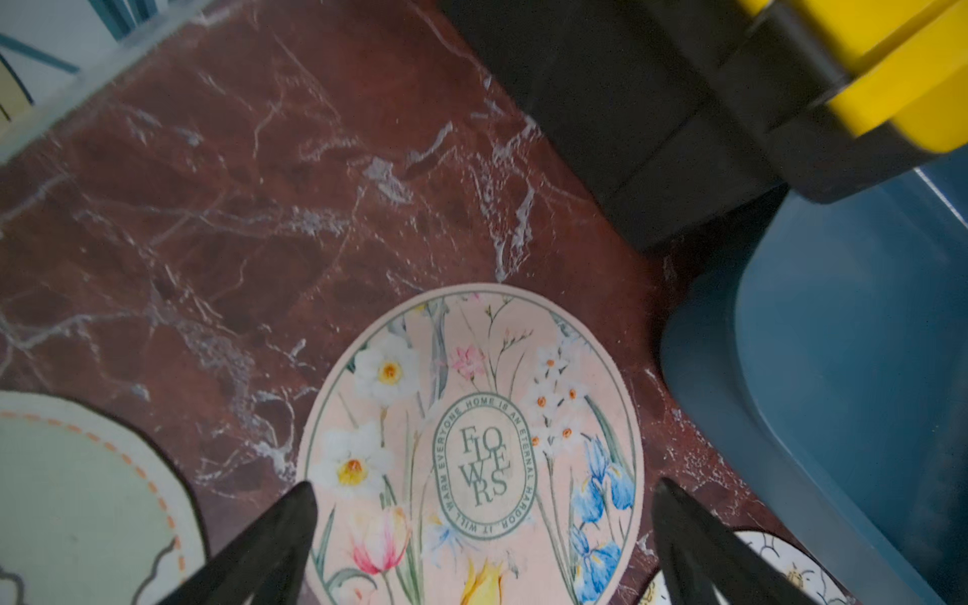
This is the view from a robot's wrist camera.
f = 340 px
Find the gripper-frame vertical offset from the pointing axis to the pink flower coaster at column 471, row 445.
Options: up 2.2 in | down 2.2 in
down 2.2 in
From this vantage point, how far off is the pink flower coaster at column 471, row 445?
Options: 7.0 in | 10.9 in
7.0 in
